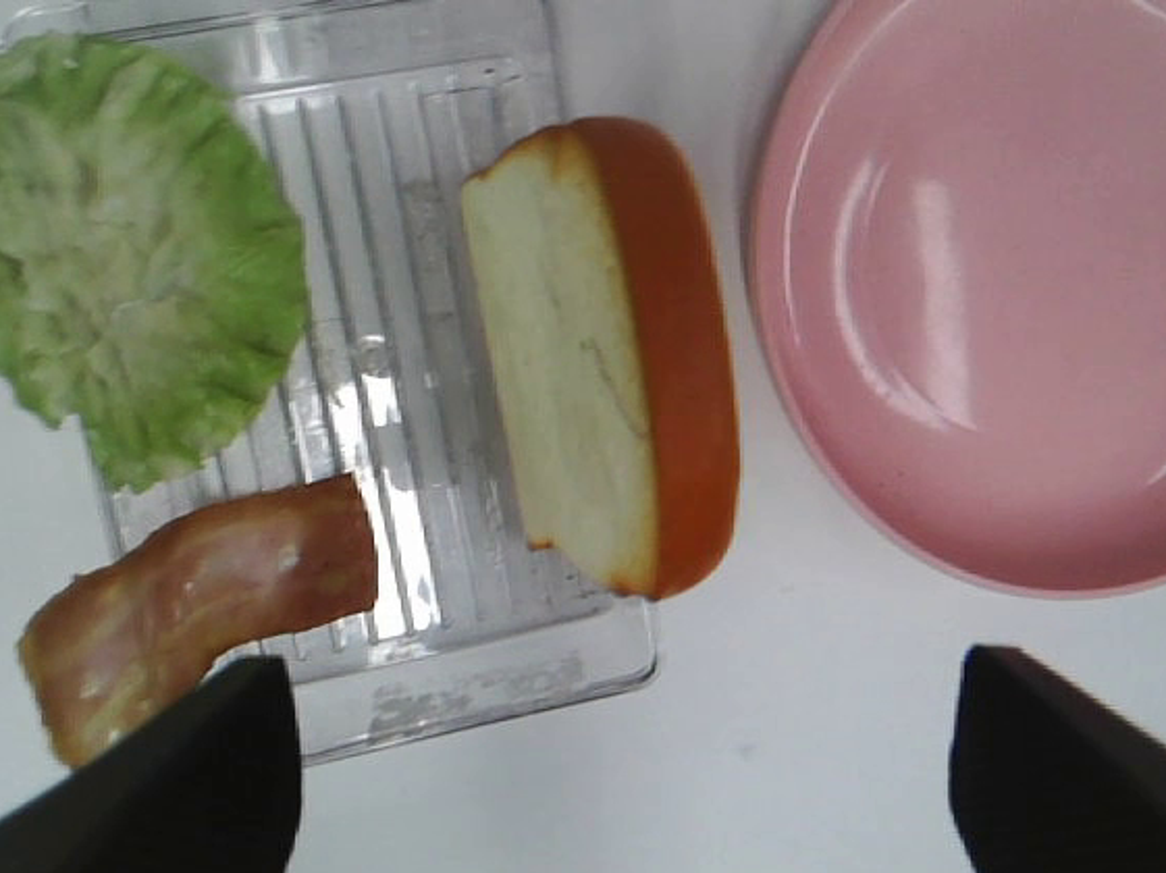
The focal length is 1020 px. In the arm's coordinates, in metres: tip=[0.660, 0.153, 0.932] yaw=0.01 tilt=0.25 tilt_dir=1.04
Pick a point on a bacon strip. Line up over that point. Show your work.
Bacon strip: at (269, 562)
Going straight down, the gripper lands at: (535, 486)
Error right in the picture ≈ -0.075 m
Error up in the picture ≈ -0.029 m
Picture right, in the arm's axes = (cos(yaw), sin(yaw)) = (cos(0.01), sin(0.01)) = (1.000, 0.010)
Picture up, in the arm's axes = (-sin(yaw), cos(yaw)) = (-0.010, 1.000)
Move = error right * picture right + error up * picture up = -0.075 * (1.000, 0.010) + (-0.029) * (-0.010, 1.000) = (-0.075, -0.030) m
New position = tip + move = (0.660, 0.153) + (-0.075, -0.030) = (0.585, 0.123) m
Distance to move = sqrt((-0.075)^2 + (-0.030)^2) = 0.081 m
Already lined up (within 0.02 m)? 0.081 >= 0.02, so no
